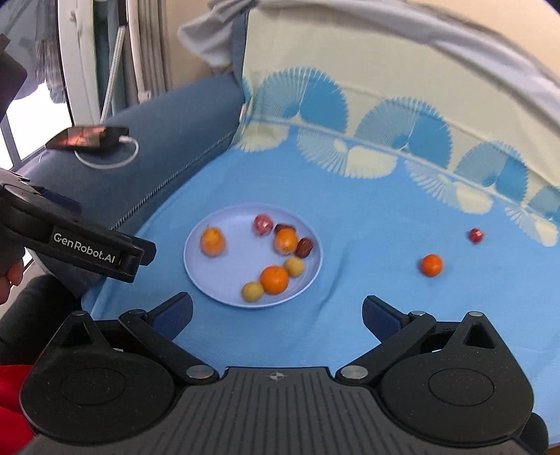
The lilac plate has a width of 202 mm.
